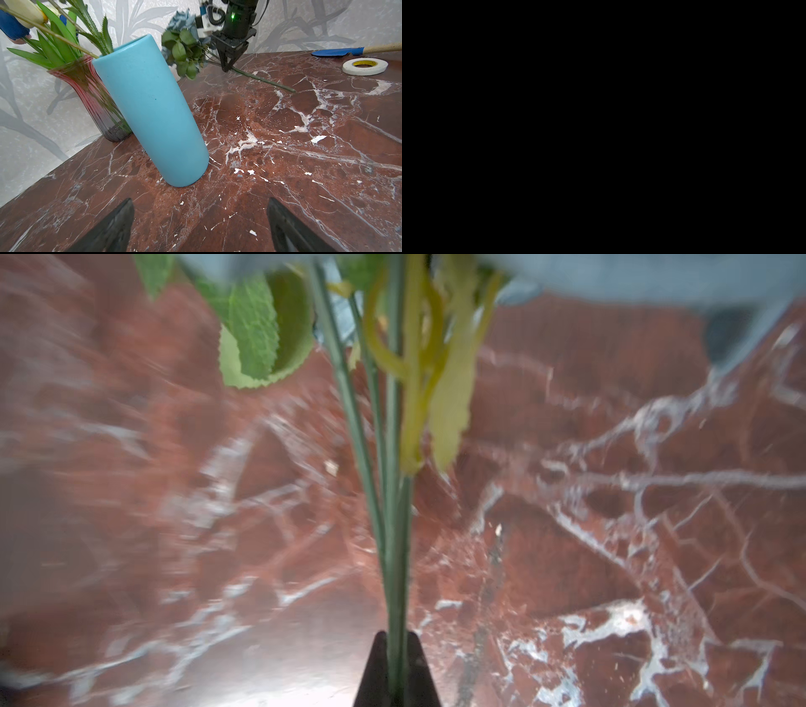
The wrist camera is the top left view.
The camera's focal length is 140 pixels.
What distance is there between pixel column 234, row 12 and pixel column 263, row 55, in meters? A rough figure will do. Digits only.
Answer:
0.38
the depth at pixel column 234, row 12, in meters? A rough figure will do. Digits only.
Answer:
0.28
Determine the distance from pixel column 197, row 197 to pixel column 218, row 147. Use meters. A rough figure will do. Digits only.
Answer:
0.10
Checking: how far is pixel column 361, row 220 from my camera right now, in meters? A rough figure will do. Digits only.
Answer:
0.16
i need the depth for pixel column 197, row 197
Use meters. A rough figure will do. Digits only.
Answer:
0.24
